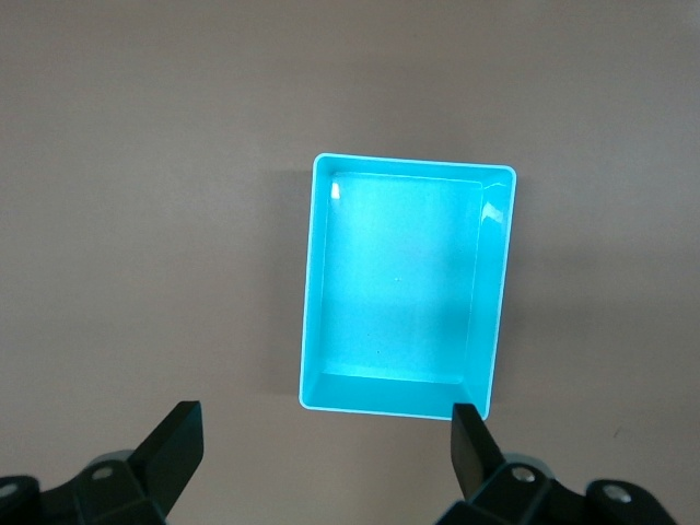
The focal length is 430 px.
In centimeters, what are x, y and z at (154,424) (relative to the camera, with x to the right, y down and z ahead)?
(-31.1, 24.7, 66.0)

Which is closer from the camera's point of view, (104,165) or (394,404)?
(394,404)

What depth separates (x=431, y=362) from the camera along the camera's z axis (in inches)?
25.04

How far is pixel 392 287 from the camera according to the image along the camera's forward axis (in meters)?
0.62

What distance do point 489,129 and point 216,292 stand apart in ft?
1.51

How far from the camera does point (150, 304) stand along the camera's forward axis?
63.7cm

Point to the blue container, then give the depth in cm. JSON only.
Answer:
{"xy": [312, 284], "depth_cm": 55.4}

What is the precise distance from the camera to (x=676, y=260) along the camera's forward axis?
1.988 ft

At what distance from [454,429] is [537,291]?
52.5 centimetres

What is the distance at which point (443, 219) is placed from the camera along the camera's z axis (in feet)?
2.00

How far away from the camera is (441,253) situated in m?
0.62

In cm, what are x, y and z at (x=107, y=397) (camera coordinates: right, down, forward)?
(-38.4, 20.4, 65.6)

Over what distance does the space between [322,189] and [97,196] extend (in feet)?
1.11

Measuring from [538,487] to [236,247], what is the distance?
570 millimetres

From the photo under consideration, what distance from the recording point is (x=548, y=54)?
0.58m

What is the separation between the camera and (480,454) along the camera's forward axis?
117 millimetres

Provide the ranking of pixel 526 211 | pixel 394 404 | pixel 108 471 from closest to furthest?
pixel 108 471
pixel 394 404
pixel 526 211

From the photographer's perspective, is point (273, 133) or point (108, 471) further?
point (273, 133)
